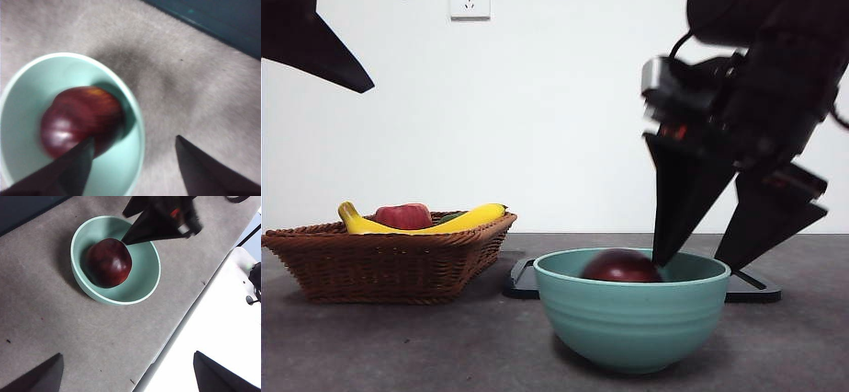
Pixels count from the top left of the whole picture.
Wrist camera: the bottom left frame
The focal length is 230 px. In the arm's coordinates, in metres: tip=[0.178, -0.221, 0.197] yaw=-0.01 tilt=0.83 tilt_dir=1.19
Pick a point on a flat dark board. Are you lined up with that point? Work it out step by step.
Flat dark board: at (4, 207)
Spot straight below the gripper: (75, 382)
Offset right in the picture ~ -0.112 m
Offset up in the picture ~ 0.209 m
Picture right, in the arm's axes = (cos(yaw), sin(yaw)) = (cos(-0.01), sin(-0.01)) = (1.000, -0.010)
Picture up, in the arm's axes = (-sin(yaw), cos(yaw)) = (0.010, 1.000)
Move = offset right * picture right + offset up * picture up = -0.112 * (1.000, -0.010) + 0.209 * (0.010, 1.000) = (-0.110, 0.210) m
Goal = tip + move = (0.178, -0.221) + (-0.110, 0.210) = (0.068, -0.011) m
Length of the move = sqrt((-0.110)**2 + 0.210**2) = 0.237 m
Lined up (within 0.02 m)? 0.237 >= 0.02, so no
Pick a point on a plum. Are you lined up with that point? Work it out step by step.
Plum: at (108, 263)
Spot straight below the gripper: (75, 382)
Offset right in the picture ~ 0.018 m
Offset up in the picture ~ 0.133 m
Picture right, in the arm's axes = (cos(yaw), sin(yaw)) = (cos(-0.01), sin(-0.01)) = (1.000, -0.010)
Picture up, in the arm's axes = (-sin(yaw), cos(yaw)) = (0.010, 1.000)
Move = offset right * picture right + offset up * picture up = 0.018 * (1.000, -0.010) + 0.133 * (0.010, 1.000) = (0.019, 0.133) m
Goal = tip + move = (0.178, -0.221) + (0.019, 0.133) = (0.197, -0.088) m
Length of the move = sqrt(0.019**2 + 0.133**2) = 0.134 m
Lined up (within 0.02 m)? 0.134 >= 0.02, so no
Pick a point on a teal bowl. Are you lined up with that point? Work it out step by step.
Teal bowl: at (143, 278)
Spot straight below the gripper: (75, 382)
Offset right in the picture ~ 0.078 m
Offset up in the picture ~ 0.140 m
Picture right, in the arm's axes = (cos(yaw), sin(yaw)) = (cos(-0.01), sin(-0.01)) = (1.000, -0.010)
Picture up, in the arm's axes = (-sin(yaw), cos(yaw)) = (0.010, 1.000)
Move = offset right * picture right + offset up * picture up = 0.078 * (1.000, -0.010) + 0.140 * (0.010, 1.000) = (0.079, 0.139) m
Goal = tip + move = (0.178, -0.221) + (0.079, 0.139) = (0.257, -0.082) m
Length of the move = sqrt(0.079**2 + 0.139**2) = 0.160 m
Lined up (within 0.02 m)? 0.160 >= 0.02, so no
